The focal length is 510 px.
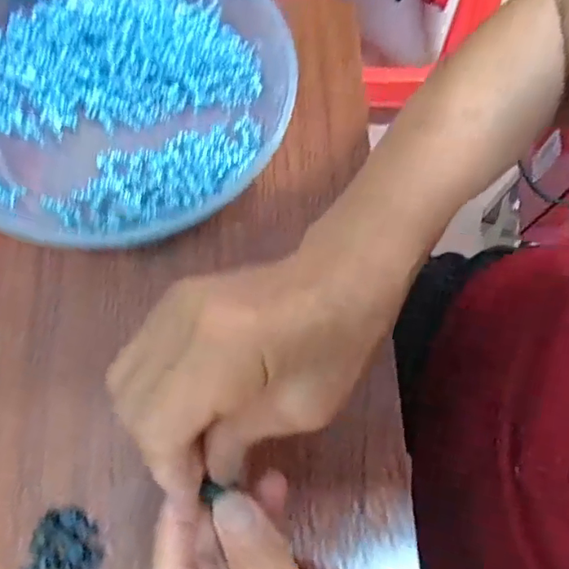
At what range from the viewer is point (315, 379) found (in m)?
0.168

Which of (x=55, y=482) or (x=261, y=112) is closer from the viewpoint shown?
(x=55, y=482)

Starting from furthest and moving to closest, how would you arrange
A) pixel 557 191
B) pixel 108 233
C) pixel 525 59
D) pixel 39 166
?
pixel 557 191, pixel 39 166, pixel 108 233, pixel 525 59

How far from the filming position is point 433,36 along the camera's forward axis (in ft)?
3.989

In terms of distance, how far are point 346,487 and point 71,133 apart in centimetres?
28.3

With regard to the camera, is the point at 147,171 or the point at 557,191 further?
the point at 557,191

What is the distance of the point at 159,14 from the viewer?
347mm

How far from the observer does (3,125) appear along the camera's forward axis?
13.39 inches

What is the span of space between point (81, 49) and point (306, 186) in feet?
0.566

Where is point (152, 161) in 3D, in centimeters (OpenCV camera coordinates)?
(-8.4, -7.7, 32.3)

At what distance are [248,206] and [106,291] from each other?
108 millimetres

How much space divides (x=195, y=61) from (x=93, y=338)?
197 mm

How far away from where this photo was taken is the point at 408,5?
3.784 ft

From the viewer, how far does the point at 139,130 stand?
1.123ft

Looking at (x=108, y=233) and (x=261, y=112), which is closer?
(x=108, y=233)

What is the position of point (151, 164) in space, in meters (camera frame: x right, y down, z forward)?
(-0.085, -0.076, 0.322)

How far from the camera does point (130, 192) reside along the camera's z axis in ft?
1.038

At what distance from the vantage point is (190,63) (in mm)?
347

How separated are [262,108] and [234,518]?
0.847ft

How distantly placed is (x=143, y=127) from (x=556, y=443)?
301mm

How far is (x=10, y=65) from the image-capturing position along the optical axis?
13.33 inches

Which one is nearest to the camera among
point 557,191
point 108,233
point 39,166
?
point 108,233

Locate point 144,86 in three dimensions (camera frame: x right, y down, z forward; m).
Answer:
(-0.094, -0.131, 0.341)
